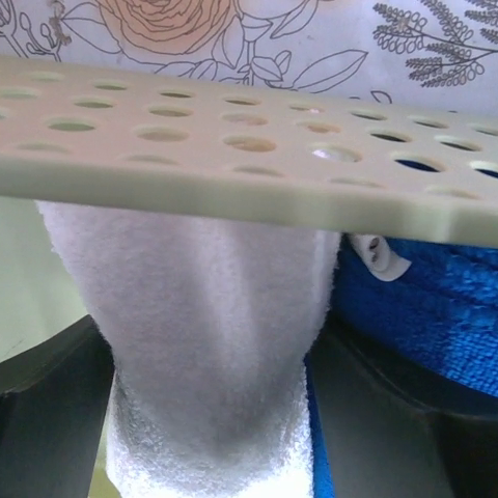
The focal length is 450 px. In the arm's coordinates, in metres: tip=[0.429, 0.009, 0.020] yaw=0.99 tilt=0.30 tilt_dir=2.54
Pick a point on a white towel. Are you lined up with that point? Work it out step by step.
White towel: pixel (214, 417)
Spot straight below the gripper: (213, 311)
Error right in the image ≈ 0.001 m
Error up in the image ≈ -0.004 m
Image right, in the arm's axes = (cos(yaw), sin(yaw)) = (cos(0.99), sin(0.99)) = (0.549, 0.836)
Image up, in the arm's axes = (-sin(yaw), cos(yaw)) = (-0.836, 0.549)
Move = error right * image right + error up * image up = 0.001 * (0.549, 0.836) + (-0.004) * (-0.836, 0.549) = (0.004, -0.001) m
Target = tip + move = (0.429, 0.009) + (0.004, -0.001) = (0.433, 0.008) m
Length of the move = sqrt(0.004^2 + (-0.001)^2) = 0.004 m
Lined up (within 0.02 m)? 0.004 < 0.02, so yes
